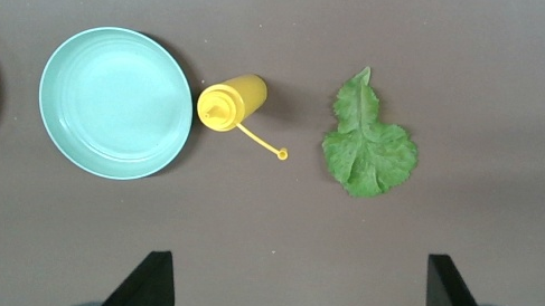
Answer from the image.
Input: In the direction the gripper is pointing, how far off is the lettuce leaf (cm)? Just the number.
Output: 39.4
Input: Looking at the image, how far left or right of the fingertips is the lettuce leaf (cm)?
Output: right by 5.9
